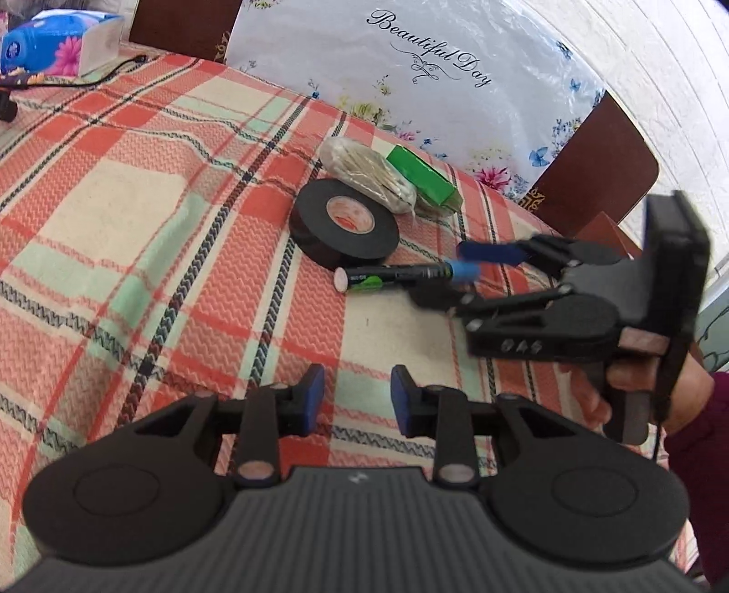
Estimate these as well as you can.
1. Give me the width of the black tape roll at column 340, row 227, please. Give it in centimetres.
Roughly 7.0 centimetres.
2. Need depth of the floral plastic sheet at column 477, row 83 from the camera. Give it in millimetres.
Roughly 352 millimetres.
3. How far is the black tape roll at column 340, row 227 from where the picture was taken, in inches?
Roughly 8.5 inches.
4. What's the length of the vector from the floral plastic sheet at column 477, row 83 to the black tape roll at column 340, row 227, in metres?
Roughly 0.310 metres.
